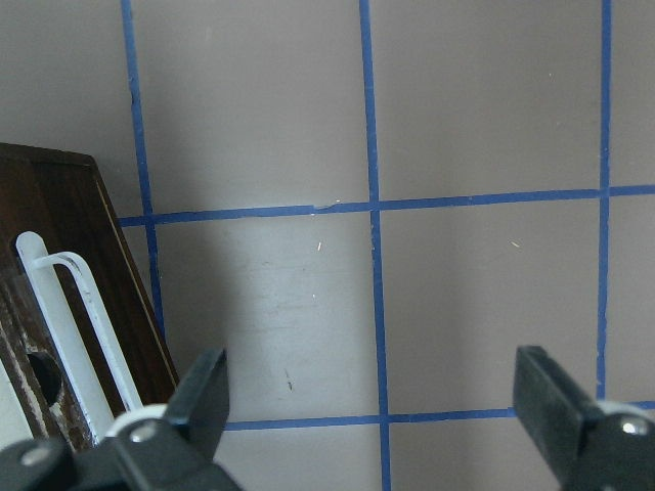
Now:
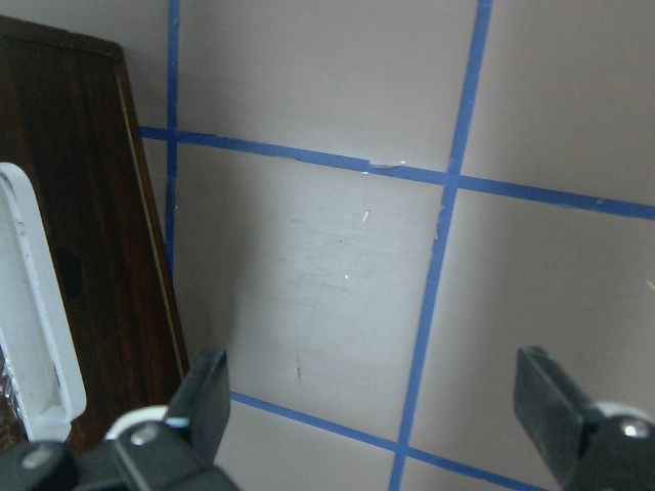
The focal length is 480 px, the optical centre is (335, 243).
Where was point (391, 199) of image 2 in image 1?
[335, 229]
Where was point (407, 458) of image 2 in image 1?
[390, 424]
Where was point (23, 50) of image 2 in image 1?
[40, 170]
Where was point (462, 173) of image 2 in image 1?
[380, 199]
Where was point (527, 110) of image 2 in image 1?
[411, 150]
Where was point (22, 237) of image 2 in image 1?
[90, 304]
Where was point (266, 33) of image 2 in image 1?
[216, 129]
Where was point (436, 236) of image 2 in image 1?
[372, 248]
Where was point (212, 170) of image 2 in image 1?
[188, 239]
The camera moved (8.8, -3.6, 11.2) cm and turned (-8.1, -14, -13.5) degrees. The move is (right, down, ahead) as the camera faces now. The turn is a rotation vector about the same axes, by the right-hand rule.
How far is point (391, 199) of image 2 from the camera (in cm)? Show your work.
Match in image 1: (335, 229)
Lens distortion: small
Without the rotation = (335, 229) rotated by (8.1, 14, 13.5) degrees = (466, 174)
Disparity in x = 466 - 391 = 75 px
Pixels from centre = 466 - 335 = 131 px
Depth = (focal length * move right - pixels from centre * move ahead) / disparity = (480 * 8.8 - 131 * 11.2) / 75 = (4224 - 1467.2) / 75 = 2756.8 / 75 = 36.8 cm
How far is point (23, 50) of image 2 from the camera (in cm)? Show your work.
Match in image 1: (40, 170)
Lens distortion: small
Without the rotation = (40, 170) rotated by (8.1, 14, 13.5) degrees = (204, 60)
Disparity in x = 204 - 23 = 181 px
Pixels from centre = 204 - 335 = -131 px
Depth = (focal length * move right - pixels from centre * move ahead) / disparity = (480 * 8.8 - (-131) * 11.2) / 181 = (4224 - (-1467.2)) / 181 = 5691.2 / 181 = 31.4 cm
